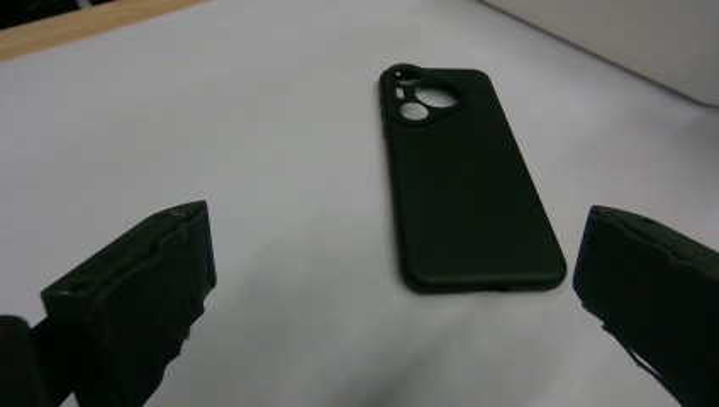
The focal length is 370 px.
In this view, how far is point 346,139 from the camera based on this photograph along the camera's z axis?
0.732ft

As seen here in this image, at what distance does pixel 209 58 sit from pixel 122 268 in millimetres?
250

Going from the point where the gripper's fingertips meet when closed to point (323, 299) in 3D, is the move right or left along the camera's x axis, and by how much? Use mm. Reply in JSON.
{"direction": "left", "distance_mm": 26}

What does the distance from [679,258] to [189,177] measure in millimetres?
204

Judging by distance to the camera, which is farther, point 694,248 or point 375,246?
point 375,246

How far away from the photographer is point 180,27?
294 mm

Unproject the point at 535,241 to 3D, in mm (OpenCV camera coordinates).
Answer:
(84, 18, 174)

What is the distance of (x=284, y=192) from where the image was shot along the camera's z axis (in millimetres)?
197

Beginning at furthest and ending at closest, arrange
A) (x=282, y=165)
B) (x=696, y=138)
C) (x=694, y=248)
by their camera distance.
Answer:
(x=696, y=138), (x=282, y=165), (x=694, y=248)

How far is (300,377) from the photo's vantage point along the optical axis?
143 mm

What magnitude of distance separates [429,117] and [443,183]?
4.9cm

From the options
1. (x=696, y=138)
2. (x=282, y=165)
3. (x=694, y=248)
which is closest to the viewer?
(x=694, y=248)

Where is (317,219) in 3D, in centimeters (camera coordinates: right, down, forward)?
(-2.0, 0.8, 18.8)

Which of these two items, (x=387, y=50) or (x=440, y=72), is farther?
(x=387, y=50)

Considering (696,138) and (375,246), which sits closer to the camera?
(375,246)

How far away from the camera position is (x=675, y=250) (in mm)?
68

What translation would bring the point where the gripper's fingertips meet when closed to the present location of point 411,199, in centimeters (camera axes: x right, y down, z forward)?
(1.6, -0.9, 7.3)

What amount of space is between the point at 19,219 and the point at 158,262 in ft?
0.572

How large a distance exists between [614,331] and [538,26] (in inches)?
11.95

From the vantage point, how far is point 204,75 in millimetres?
257

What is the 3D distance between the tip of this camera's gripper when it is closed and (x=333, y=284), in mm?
66

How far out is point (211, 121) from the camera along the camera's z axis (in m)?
0.229

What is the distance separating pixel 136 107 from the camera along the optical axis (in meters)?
0.234

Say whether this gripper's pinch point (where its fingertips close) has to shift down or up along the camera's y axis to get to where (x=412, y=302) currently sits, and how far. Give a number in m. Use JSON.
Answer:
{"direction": "down", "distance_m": 0.038}

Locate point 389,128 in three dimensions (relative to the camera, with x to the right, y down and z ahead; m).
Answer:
(0.018, -0.044, 0.217)

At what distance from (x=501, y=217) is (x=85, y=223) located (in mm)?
206

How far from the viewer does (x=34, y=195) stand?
0.623 feet
